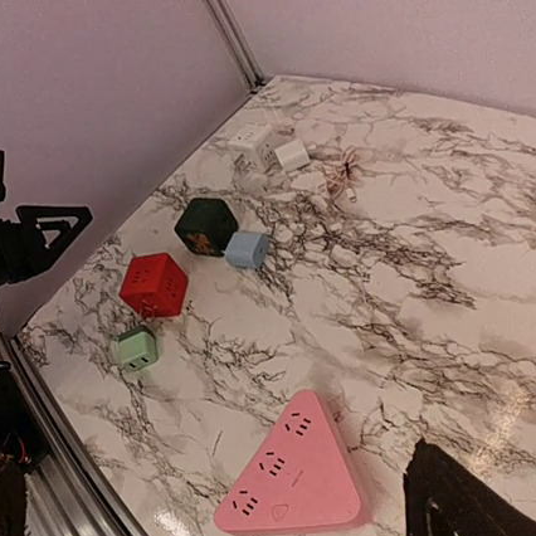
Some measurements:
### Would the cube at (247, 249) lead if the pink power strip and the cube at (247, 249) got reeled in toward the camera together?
No

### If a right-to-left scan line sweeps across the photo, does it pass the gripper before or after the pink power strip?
After

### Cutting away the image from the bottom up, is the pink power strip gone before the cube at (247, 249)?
Yes

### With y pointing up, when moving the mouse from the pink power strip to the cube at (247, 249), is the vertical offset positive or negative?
Positive

